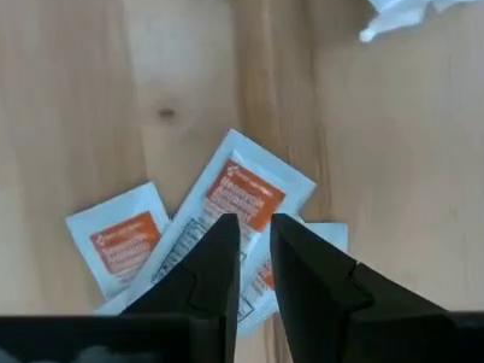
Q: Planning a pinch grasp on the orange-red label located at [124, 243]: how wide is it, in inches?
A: 0.6 inches
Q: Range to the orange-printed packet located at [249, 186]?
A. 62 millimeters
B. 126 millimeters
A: B
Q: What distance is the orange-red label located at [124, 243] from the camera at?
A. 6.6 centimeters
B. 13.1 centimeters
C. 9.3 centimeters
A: B
